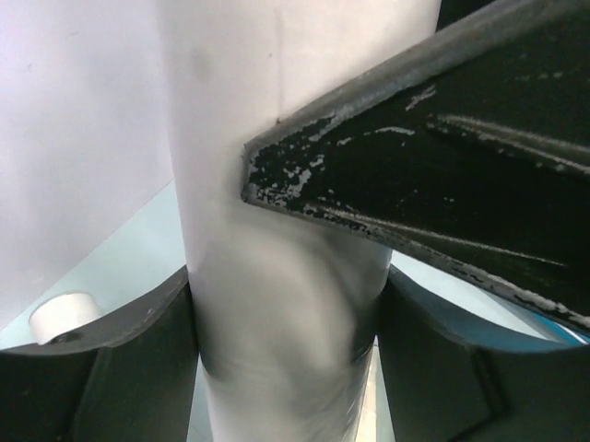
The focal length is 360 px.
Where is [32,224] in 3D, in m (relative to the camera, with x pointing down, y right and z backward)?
(0.000, -0.291, -0.391)

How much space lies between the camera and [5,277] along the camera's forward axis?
0.401 metres

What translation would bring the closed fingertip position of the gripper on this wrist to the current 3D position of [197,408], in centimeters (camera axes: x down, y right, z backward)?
(17.3, -10.2, -22.0)

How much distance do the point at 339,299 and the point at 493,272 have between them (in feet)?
0.136

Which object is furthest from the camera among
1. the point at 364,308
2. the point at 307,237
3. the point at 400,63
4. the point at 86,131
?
the point at 86,131

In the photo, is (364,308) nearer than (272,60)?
No

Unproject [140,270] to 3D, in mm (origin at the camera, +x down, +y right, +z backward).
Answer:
(59, -201, -457)

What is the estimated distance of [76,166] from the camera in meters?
0.391

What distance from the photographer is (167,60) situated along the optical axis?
8.0 centimetres

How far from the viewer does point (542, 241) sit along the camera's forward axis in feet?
0.211

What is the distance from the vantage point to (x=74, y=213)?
42.1 centimetres

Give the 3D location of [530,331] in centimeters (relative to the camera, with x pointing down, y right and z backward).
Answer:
(10.8, 23.4, -36.0)

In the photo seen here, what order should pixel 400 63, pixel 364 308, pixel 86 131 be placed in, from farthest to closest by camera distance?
pixel 86 131
pixel 364 308
pixel 400 63

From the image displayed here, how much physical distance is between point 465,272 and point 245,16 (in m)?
0.064

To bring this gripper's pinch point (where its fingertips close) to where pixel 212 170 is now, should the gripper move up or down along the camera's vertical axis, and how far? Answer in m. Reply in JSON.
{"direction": "up", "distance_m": 0.030}

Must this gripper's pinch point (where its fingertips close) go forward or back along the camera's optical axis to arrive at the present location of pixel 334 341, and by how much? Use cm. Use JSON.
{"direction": "back", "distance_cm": 4.5}

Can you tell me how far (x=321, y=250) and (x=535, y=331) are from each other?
1.215 feet

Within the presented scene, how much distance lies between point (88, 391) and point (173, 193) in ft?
1.546

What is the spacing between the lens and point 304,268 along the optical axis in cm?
9.0

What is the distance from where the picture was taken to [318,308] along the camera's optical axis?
9.6 cm

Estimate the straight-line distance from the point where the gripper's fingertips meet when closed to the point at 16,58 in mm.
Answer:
320

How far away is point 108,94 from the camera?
0.373 m

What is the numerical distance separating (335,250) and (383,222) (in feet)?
0.068

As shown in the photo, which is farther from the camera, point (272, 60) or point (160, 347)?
point (160, 347)

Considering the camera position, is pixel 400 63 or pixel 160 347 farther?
pixel 160 347

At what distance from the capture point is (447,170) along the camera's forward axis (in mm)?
63
